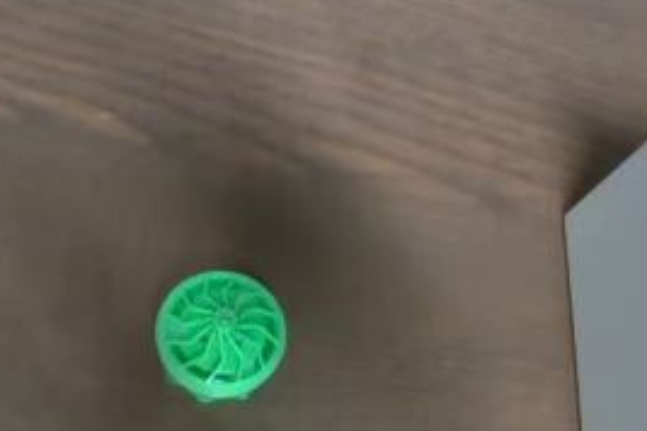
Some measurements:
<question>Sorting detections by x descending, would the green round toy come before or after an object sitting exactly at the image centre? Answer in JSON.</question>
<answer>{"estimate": "after"}</answer>
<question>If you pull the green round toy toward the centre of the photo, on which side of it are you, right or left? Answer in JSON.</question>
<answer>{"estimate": "right"}</answer>
